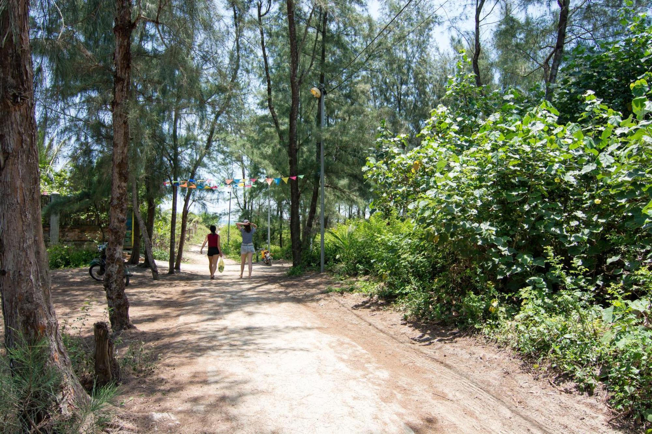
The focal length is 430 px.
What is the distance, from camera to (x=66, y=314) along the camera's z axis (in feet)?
22.1

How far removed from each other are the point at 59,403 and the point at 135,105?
5893mm

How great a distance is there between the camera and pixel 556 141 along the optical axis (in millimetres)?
4930

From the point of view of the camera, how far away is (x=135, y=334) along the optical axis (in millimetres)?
5656

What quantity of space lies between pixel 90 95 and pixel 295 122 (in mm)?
6650

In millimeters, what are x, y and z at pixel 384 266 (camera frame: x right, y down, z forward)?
(1110, 935, 8047)

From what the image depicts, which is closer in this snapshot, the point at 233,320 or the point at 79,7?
the point at 79,7

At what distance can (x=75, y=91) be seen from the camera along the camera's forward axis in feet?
24.5

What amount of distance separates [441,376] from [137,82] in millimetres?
7235

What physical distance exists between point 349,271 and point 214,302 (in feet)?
13.6

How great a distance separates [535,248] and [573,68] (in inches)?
170

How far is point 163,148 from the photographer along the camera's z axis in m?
13.4

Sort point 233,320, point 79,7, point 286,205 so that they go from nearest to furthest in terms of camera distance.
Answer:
point 79,7
point 233,320
point 286,205

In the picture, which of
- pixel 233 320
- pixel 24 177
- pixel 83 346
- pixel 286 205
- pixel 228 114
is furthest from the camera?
pixel 286 205

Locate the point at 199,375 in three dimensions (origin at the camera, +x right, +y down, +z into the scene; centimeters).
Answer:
(-121, 152, 408)

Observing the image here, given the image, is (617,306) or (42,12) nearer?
(617,306)

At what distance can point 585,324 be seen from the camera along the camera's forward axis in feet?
12.8

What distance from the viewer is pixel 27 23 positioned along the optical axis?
2990 millimetres

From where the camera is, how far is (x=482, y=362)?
4512 millimetres

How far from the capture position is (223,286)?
11.3 meters

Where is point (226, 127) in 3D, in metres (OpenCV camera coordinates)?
(-2.02, -1.82, 8.62)

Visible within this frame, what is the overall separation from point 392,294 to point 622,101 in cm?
494

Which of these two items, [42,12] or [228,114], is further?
[228,114]
